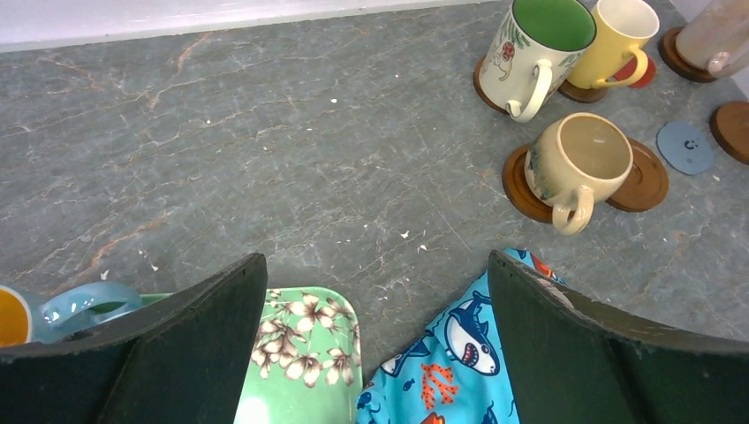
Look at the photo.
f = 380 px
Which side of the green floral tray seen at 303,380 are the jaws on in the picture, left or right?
right
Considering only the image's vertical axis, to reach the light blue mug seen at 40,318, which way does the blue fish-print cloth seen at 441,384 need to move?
up
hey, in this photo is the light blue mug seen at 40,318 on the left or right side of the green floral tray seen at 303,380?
left
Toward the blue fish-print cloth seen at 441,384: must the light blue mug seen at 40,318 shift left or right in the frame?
right
